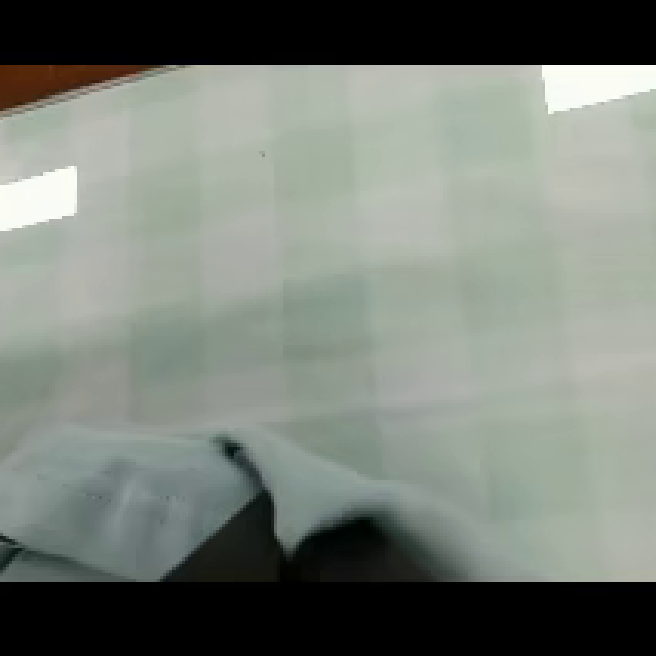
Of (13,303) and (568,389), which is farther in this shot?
(13,303)

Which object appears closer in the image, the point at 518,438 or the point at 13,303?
the point at 518,438

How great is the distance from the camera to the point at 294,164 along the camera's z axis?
35.1 centimetres

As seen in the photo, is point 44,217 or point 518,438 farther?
point 44,217

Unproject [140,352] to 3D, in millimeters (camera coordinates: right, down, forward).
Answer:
(-92, 12, 340)

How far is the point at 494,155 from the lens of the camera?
32.5cm

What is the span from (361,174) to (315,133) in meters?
0.035

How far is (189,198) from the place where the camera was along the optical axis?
0.360m

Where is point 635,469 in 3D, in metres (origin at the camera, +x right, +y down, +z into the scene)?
(0.114, 0.053, 0.269)

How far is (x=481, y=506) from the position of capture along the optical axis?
27.9cm

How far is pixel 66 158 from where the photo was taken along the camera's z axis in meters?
0.390

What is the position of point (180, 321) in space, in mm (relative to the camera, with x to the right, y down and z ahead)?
(-72, -3, 340)

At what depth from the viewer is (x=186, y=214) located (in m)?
0.358

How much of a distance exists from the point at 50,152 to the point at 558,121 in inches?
10.49

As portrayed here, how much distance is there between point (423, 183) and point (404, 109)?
4.2 centimetres

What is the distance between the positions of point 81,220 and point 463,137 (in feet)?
0.655

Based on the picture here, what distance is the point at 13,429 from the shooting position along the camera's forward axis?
34.4cm

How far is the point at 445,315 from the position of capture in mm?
307

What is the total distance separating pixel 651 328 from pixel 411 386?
9.5 centimetres

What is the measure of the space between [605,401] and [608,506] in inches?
1.57

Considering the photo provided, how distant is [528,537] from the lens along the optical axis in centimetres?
27.1
